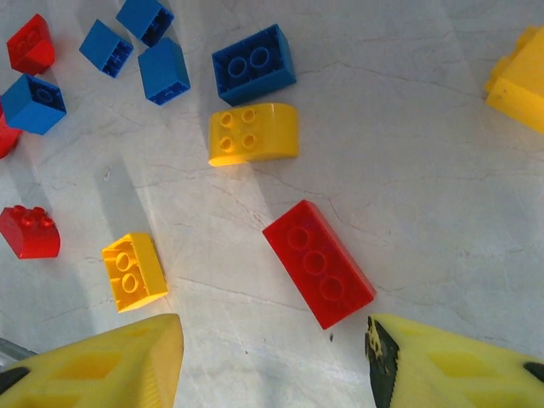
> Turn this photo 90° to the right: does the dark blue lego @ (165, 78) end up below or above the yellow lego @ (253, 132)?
above
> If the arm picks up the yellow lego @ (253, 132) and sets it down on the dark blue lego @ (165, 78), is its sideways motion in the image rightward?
no
